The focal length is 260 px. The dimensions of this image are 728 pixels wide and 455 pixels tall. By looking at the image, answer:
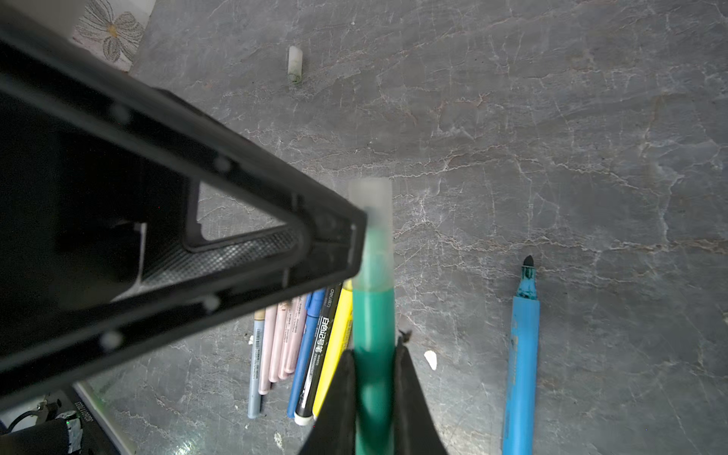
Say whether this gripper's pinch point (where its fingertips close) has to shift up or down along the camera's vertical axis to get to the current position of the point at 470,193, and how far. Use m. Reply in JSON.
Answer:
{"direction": "up", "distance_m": 0.069}

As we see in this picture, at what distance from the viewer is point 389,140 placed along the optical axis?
23.9 centimetres

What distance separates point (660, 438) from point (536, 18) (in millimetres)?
272

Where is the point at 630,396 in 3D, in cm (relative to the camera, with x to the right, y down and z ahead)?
(14.5, 9.4, 14.5)

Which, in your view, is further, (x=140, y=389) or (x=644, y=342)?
(x=140, y=389)

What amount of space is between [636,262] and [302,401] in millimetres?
251

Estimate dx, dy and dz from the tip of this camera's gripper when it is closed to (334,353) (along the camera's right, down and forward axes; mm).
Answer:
(-30, 52, 113)

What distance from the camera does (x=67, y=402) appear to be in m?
0.35

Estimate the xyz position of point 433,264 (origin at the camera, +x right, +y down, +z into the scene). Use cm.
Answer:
(4.7, 3.4, 20.2)

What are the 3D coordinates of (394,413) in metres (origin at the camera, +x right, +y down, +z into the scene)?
(0.006, 0.048, 0.068)

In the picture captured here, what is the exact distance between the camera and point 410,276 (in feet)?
0.68

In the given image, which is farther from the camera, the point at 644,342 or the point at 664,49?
the point at 664,49

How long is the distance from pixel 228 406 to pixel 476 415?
0.23 metres

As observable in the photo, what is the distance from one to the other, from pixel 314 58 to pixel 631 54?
284 mm

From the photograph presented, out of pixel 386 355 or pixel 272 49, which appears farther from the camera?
pixel 272 49

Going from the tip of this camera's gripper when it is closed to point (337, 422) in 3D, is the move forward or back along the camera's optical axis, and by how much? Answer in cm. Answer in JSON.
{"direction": "back", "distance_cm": 2.8}

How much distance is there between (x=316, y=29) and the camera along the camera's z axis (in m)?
0.31

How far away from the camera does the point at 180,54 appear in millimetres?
436

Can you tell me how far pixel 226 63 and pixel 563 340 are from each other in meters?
0.48

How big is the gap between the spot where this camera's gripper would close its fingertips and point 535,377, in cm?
12.3

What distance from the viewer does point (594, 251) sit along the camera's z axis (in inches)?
6.46

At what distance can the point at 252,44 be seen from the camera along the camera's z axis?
0.36 meters

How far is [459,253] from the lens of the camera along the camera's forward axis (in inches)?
7.70

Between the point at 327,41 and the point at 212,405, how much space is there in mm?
388

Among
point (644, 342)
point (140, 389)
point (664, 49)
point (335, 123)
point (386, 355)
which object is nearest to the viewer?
point (386, 355)

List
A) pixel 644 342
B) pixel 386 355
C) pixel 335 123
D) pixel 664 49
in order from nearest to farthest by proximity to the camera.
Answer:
pixel 386 355 → pixel 644 342 → pixel 664 49 → pixel 335 123

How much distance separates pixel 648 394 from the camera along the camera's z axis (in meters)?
0.14
